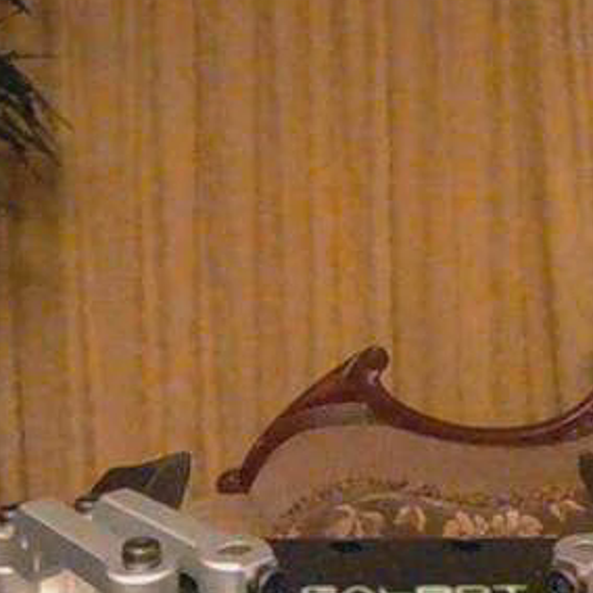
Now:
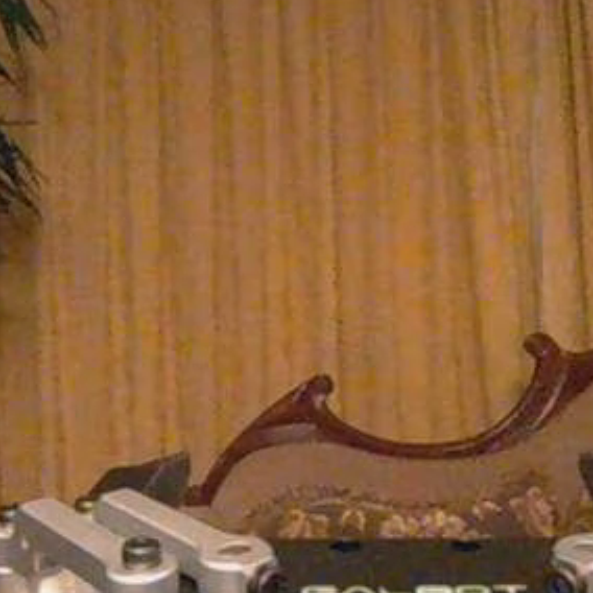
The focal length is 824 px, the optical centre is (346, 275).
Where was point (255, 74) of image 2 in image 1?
[302, 6]
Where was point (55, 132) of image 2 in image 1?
[78, 71]
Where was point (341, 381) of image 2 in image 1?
[397, 354]
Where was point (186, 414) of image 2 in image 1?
[224, 385]
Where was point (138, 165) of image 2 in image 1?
[172, 110]
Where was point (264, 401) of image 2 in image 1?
[310, 376]
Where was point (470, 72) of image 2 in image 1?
[546, 3]
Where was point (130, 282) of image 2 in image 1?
[163, 240]
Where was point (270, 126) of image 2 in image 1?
[318, 65]
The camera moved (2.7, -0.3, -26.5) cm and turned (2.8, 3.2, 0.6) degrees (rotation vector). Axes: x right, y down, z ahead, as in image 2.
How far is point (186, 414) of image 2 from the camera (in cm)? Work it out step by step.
Same point in image 1: (224, 385)
Lens distortion: small
Without the rotation = (224, 385) rotated by (-2.8, -3.2, -0.6) degrees = (177, 429)
Shift in y = 429 − 414 = 15 px
Pixels from centre = 429 − 275 = 154 px
Depth = (focal length × move down − pixels from centre × move ahead) / shift = (824 × (-0.3) − 154 × (-26.5)) / 15 = (-247.2 − (-4081)) / 15 = 3833.8 / 15 = 255.6 cm
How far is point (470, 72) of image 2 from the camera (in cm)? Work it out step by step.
Same point in image 1: (546, 3)
Lens distortion: small
Without the rotation = (546, 3) rotated by (-2.8, -3.2, -0.6) degrees = (493, 48)
Shift in y = 48 − 72 = -24 px
Pixels from centre = 48 − 275 = -227 px
Depth = (focal length × move down − pixels from centre × move ahead) / shift = (824 × (-0.3) − (-227) × (-26.5)) / (-24) = (-247.2 − 6015.5) / (-24) = -6262.7 / (-24) = 260.9 cm
